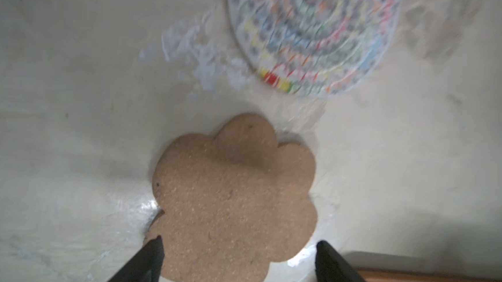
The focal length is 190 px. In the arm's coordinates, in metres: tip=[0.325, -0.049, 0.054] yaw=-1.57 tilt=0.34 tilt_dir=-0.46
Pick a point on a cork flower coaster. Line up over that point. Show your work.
Cork flower coaster: pixel (232, 182)
Spot straight below the gripper: (227, 213)
Offset right in the image ≈ 0.004 m
Offset up in the image ≈ 0.020 m
Image right, in the arm's axes = (cos(yaw), sin(yaw)) = (cos(-1.57), sin(-1.57)) = (0.001, -1.000)
Image up, in the arm's axes = (-sin(yaw), cos(yaw)) = (1.000, 0.001)
Move = offset right × image right + offset up × image up = 0.004 × (0.001, -1.000) + 0.020 × (1.000, 0.001) = (0.020, -0.004) m
Target = tip + move = (0.325, -0.049) + (0.020, -0.004) = (0.345, -0.053) m
Distance to move = √(0.020² + (-0.004)²) = 0.02040 m
Lined up before the move (within 0.02 m)? 0.02040 ≥ 0.02, so no
